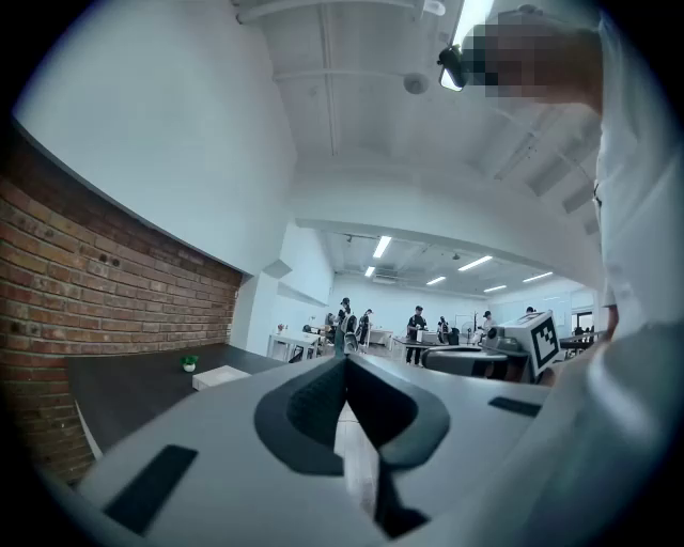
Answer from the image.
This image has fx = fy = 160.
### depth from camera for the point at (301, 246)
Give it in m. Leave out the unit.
2.56

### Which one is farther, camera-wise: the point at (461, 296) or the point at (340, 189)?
point at (461, 296)

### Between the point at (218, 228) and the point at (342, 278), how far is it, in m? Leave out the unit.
4.63

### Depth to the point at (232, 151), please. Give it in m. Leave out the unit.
0.81

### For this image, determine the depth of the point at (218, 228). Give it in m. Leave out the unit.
0.89

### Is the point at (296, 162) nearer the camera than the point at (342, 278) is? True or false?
true

